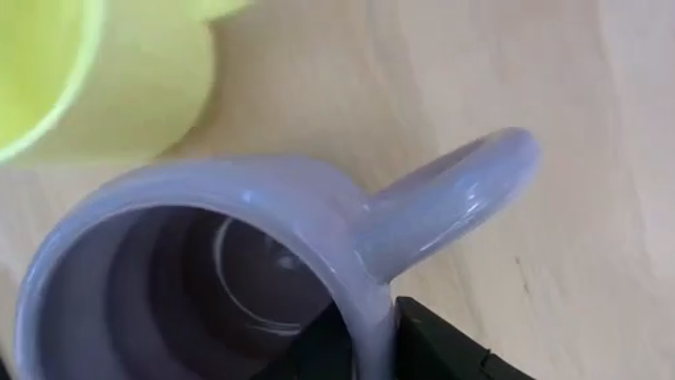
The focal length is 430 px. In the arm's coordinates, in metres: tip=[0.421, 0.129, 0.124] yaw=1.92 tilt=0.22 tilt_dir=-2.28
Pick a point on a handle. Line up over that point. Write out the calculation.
Handle: pixel (434, 205)
Going straight down, the gripper lands at: (374, 316)
Gap right in the image ≈ 0.014 m
Gap up in the image ≈ 0.029 m
Image right, in the arm's axes = (cos(yaw), sin(yaw)) = (cos(1.92), sin(1.92)) = (-0.342, 0.940)
Image up, in the arm's axes = (-sin(yaw), cos(yaw)) = (-0.940, -0.342)
Move = gap right * image right + gap up * image up = 0.014 * (-0.342, 0.940) + 0.029 * (-0.940, -0.342) = (-0.032, 0.003) m
New position = tip + move = (0.421, 0.129) + (-0.032, 0.003) = (0.389, 0.132) m
Distance to move = sqrt((-0.032)^2 + 0.003^2) = 0.032 m
Lined up before moving (within 0.02 m)? 0.032 >= 0.02, so no
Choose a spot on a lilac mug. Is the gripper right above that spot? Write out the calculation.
Lilac mug: pixel (247, 239)
Going straight down, the gripper lands at: (374, 316)
Gap right in the image ≈ -0.047 m
Gap up in the image ≈ 0.013 m
Image right, in the arm's axes = (cos(yaw), sin(yaw)) = (cos(1.92), sin(1.92)) = (-0.342, 0.940)
Image up, in the arm's axes = (-sin(yaw), cos(yaw)) = (-0.940, -0.342)
Move = gap right * image right + gap up * image up = -0.047 * (-0.342, 0.940) + 0.013 * (-0.940, -0.342) = (0.004, -0.049) m
New position = tip + move = (0.421, 0.129) + (0.004, -0.049) = (0.425, 0.080) m
Distance to move = sqrt(0.004^2 + (-0.049)^2) = 0.049 m
Lined up (within 0.02 m)? 0.049 >= 0.02, so no
